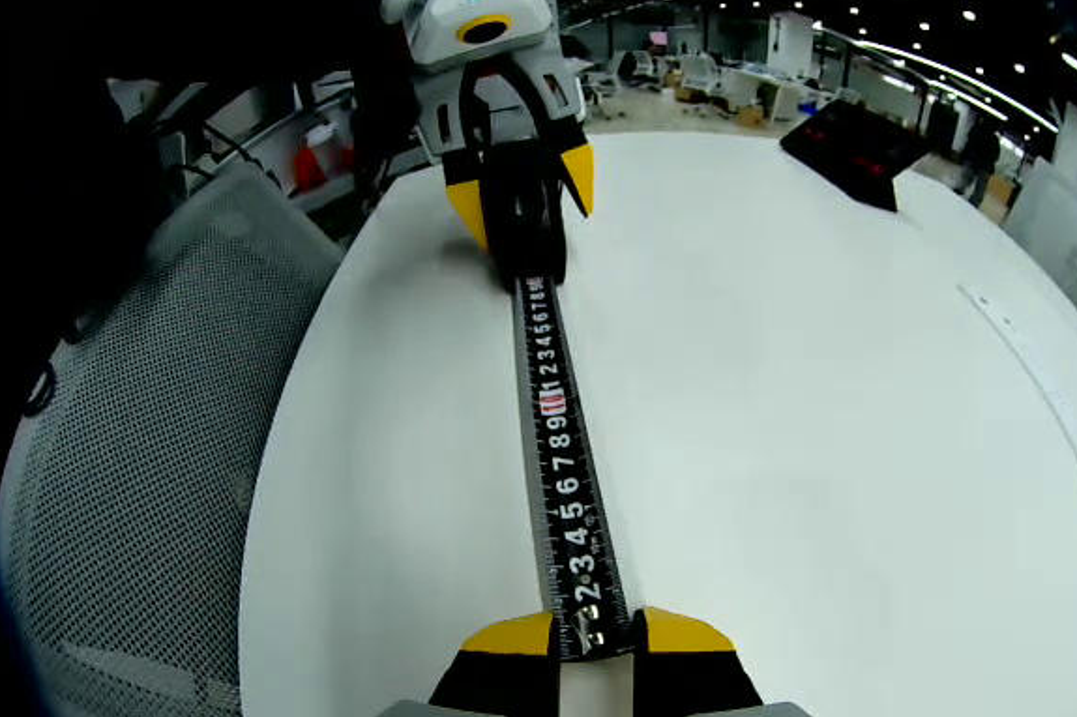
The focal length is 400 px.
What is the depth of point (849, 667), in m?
0.099
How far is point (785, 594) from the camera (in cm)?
11.8
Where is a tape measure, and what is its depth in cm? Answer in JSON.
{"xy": [575, 549], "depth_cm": 12.9}
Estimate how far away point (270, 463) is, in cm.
16.0
